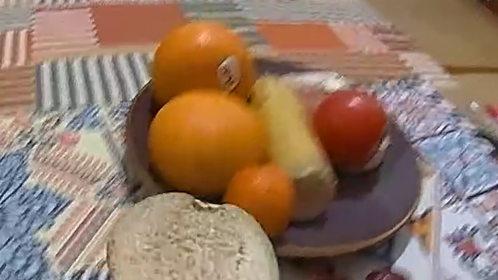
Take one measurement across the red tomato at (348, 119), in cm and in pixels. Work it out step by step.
True span: about 4.8 cm
Opposite edges: (334, 92), (370, 161)
Apparent span = sqrt((370 - 334)^2 + (161 - 92)^2) = 78 px
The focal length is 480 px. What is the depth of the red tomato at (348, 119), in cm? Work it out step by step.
Depth = focal length * true span / apparent span = 480 * 4.8 / 78 = 29.5 cm
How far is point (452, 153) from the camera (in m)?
0.358
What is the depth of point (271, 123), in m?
0.286
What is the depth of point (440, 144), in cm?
36.6
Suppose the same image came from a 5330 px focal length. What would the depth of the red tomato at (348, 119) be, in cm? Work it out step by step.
Depth = focal length * true span / apparent span = 5330 * 4.8 / 78 = 328.0 cm
